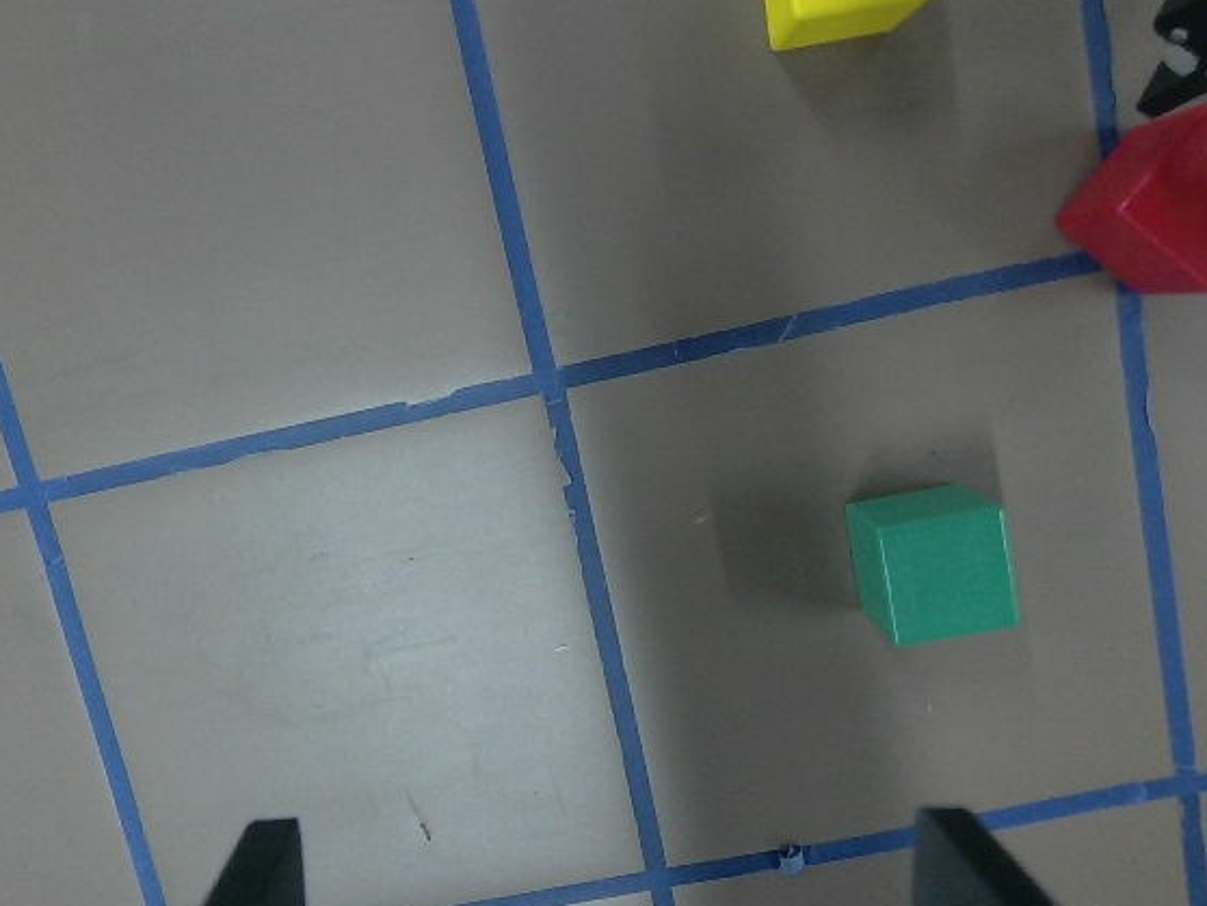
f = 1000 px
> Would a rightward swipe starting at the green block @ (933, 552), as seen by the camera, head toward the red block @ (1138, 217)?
yes
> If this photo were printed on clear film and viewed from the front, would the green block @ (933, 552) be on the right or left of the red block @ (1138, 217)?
left
